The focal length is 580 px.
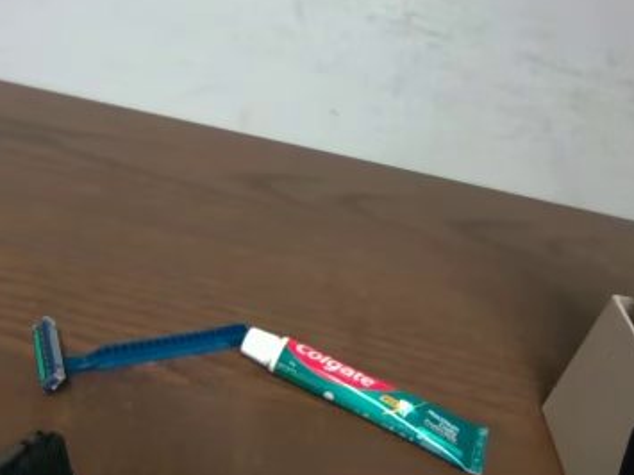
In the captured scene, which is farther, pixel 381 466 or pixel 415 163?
pixel 415 163

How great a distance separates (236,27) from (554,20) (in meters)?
0.30

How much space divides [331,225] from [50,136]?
0.853 feet

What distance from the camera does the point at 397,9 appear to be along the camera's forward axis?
0.55 meters

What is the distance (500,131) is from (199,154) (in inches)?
12.12

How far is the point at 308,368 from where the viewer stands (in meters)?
0.32

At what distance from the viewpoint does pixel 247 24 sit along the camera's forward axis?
21.96 inches

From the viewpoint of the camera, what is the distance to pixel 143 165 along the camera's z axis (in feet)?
1.68

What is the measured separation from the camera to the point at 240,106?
1.968ft

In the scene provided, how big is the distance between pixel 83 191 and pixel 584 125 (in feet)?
1.60

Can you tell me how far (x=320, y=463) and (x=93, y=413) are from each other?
0.378ft

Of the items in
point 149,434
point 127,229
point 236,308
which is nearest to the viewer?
point 149,434

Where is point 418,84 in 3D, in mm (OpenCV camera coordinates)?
(102, -152, 580)

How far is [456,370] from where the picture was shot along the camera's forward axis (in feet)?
1.22

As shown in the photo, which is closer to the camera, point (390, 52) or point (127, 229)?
point (127, 229)

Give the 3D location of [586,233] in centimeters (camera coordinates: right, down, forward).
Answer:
(28.0, -0.5, 59.3)

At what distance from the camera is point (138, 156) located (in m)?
0.53

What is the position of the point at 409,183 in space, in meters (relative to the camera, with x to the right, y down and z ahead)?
(0.097, -0.056, 0.604)

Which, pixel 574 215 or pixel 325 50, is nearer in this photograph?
pixel 325 50

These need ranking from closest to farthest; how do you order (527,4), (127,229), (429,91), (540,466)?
(540,466) < (127,229) < (527,4) < (429,91)

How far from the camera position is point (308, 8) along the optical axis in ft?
1.80

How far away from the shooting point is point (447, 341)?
394 millimetres

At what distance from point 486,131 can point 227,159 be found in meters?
0.27
